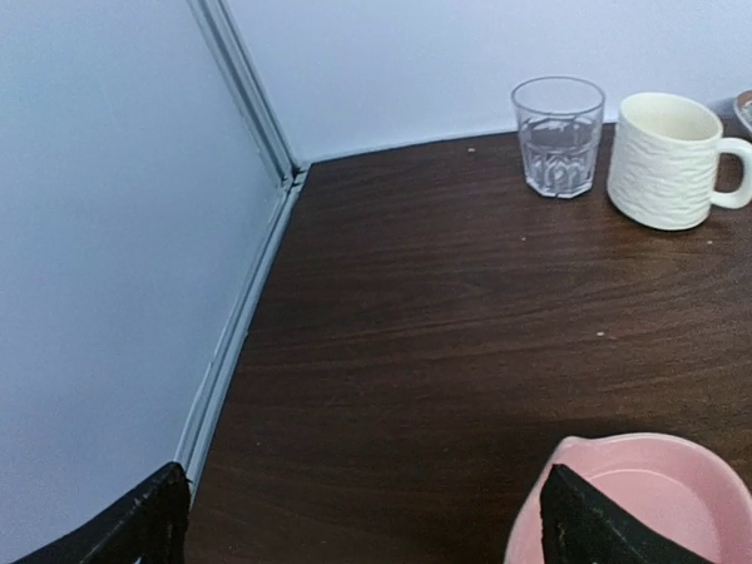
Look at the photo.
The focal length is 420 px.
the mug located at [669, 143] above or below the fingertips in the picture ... Above
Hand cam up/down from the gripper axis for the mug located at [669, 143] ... Up
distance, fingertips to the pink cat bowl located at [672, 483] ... 18.6 centimetres
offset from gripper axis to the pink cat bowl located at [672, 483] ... Right by 16.2 centimetres, down by 8.0 centimetres
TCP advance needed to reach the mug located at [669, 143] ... 19.9 centimetres
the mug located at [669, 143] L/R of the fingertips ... Right
